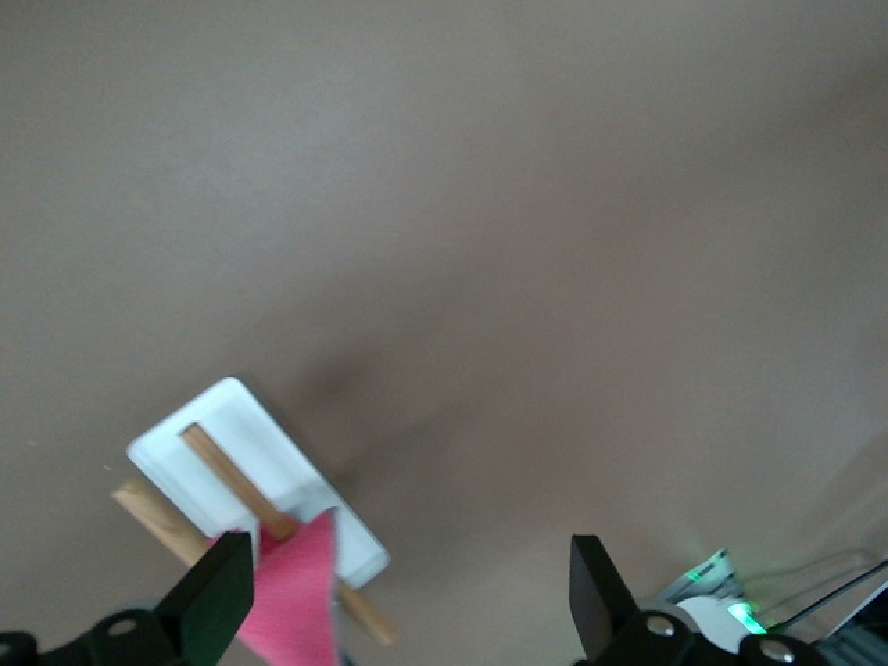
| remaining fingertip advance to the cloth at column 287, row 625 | 19.5 centimetres |
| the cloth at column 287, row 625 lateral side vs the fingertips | left |
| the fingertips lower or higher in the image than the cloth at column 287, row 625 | higher |
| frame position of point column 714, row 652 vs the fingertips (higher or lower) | lower |
